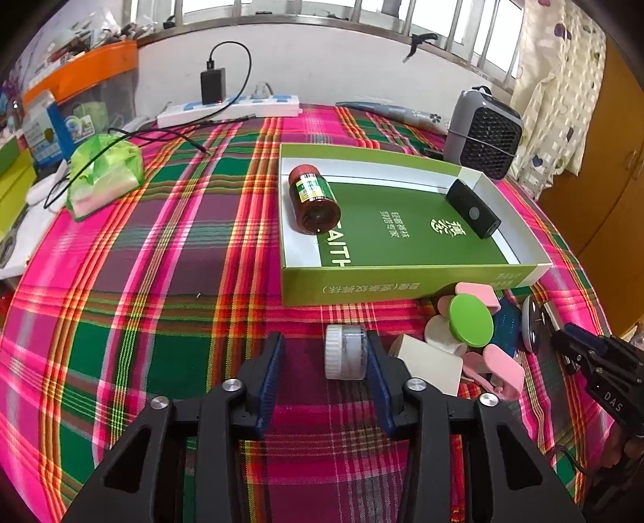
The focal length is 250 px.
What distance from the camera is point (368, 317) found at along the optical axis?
144mm

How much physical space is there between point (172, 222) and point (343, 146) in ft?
0.543

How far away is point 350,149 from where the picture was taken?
0.691 ft

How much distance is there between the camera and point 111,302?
12.4 centimetres

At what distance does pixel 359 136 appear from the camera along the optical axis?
1.076 feet

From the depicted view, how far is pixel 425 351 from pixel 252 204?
0.552 feet

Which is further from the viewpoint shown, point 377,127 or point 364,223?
point 377,127

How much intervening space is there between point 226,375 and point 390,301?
0.107 metres

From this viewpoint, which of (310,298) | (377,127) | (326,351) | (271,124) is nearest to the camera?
(326,351)

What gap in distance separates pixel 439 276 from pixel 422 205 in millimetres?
115

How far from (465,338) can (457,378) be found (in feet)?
0.070

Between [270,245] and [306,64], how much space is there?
0.538 meters

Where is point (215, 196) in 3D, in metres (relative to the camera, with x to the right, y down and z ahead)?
(-0.092, -0.068, 0.197)

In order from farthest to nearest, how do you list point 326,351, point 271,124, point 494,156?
point 271,124 > point 494,156 > point 326,351

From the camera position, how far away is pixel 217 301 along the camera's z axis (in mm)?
138

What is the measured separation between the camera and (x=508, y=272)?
14.7 cm

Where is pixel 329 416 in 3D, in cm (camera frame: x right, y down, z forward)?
(0.4, 7.0, 10.8)

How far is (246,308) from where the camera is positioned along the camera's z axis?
0.137 metres

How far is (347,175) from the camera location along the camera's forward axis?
0.232 meters

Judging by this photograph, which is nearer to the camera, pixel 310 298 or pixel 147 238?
pixel 310 298

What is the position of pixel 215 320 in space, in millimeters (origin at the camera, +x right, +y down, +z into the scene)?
(-60, 27, 130)

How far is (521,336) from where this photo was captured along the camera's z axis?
136 mm

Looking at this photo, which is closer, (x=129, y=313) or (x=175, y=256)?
(x=129, y=313)
